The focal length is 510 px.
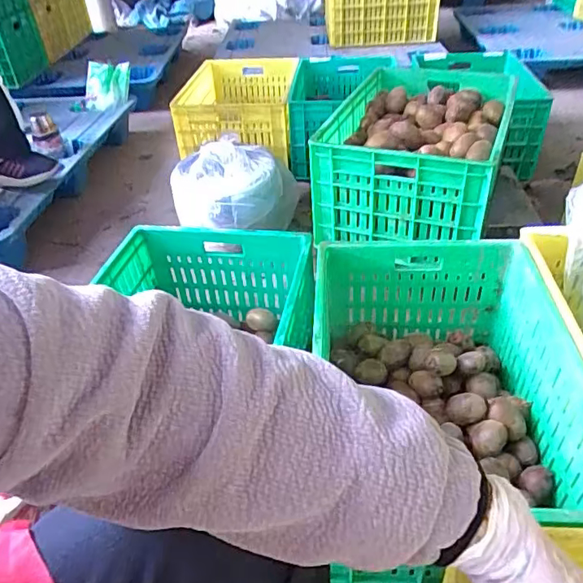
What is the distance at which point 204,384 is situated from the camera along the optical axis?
10.49 inches

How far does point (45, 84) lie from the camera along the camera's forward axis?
2149mm

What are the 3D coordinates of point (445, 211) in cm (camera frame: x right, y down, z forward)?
(28.8, -15.1, 94.6)

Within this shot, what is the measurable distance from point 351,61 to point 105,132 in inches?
34.18

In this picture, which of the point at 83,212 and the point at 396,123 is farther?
the point at 83,212

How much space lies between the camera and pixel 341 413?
28.3cm

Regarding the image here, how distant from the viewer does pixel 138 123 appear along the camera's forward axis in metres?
2.131

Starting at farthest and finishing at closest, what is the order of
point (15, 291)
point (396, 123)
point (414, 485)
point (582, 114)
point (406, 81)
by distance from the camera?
point (582, 114)
point (406, 81)
point (396, 123)
point (414, 485)
point (15, 291)

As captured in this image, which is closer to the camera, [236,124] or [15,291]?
[15,291]

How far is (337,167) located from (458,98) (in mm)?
356

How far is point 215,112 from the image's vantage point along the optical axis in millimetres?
1524

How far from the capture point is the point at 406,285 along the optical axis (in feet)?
3.027

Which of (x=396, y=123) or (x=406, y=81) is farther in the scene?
(x=406, y=81)

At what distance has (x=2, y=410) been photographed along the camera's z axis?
0.717 ft

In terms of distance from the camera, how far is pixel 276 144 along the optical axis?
1.604m

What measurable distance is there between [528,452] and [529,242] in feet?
1.096

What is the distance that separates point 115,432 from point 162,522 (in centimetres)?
5.9

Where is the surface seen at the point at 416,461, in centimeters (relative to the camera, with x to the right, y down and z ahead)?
(6.6, 8.9, 26.9)

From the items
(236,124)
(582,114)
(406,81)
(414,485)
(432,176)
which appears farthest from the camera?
(582,114)

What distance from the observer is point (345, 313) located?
98.2cm

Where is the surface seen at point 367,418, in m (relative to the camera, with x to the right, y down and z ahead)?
(0.041, 0.068, 0.276)

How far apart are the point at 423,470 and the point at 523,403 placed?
606 millimetres

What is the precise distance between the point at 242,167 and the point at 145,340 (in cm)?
108.6
